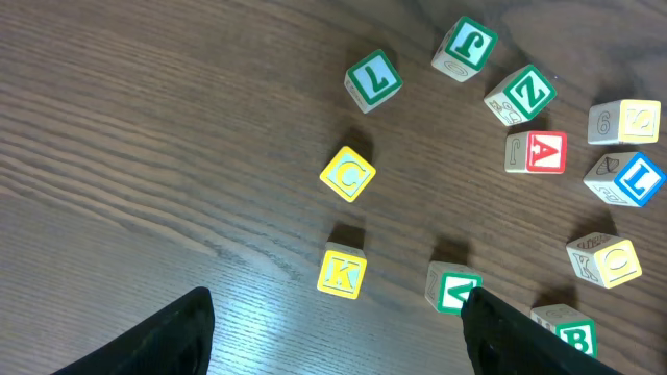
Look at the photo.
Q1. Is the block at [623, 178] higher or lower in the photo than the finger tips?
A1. higher

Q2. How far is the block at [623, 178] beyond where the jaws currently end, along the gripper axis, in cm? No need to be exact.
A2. 15 centimeters

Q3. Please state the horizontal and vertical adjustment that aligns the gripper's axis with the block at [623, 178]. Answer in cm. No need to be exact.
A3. 21 centimeters to the right; 3 centimeters down

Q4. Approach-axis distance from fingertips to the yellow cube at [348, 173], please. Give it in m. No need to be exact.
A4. 0.15 meters

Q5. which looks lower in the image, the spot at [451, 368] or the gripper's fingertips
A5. the spot at [451, 368]

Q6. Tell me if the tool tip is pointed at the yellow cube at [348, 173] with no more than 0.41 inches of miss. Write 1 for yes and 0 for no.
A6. 0

